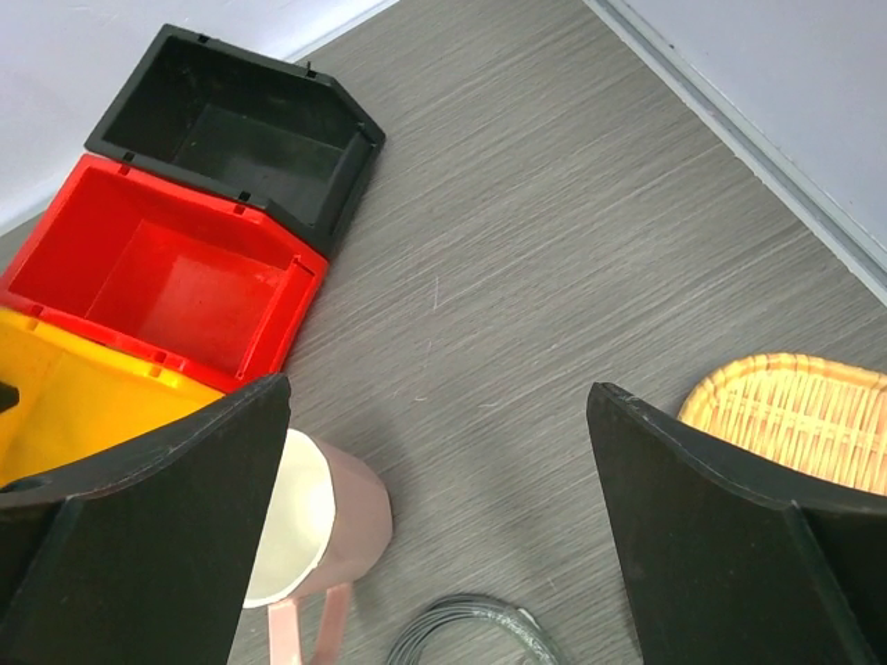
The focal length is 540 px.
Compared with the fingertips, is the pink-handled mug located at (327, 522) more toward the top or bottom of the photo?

Bottom.

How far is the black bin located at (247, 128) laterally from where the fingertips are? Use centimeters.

18.2 cm to the left.

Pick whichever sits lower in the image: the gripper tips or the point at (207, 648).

The point at (207, 648).

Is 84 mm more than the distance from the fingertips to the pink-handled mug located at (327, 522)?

Nope.

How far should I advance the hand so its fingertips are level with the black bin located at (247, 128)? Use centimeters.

38.1 cm.

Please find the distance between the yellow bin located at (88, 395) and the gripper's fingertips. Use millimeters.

400 mm.

